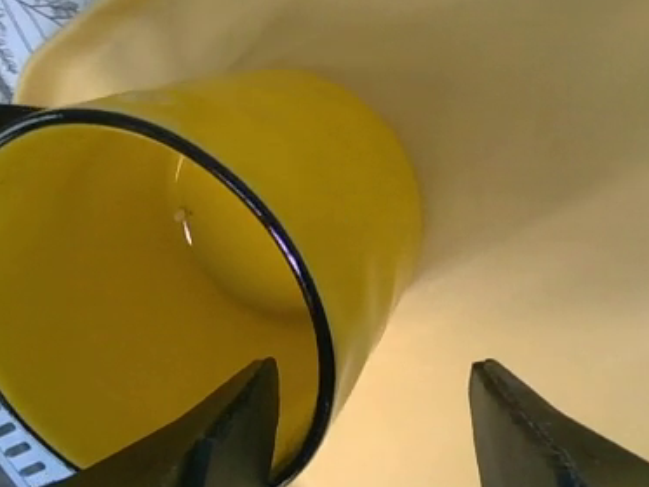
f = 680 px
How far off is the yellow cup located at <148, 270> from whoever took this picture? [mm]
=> 198 mm.
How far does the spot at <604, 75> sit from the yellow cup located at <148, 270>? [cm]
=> 13.3 cm.
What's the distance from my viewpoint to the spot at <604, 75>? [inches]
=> 6.5 in.
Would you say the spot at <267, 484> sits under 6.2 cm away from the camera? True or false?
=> False.
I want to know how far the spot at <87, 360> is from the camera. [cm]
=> 17.3 cm.
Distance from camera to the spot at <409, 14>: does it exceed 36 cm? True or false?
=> False.
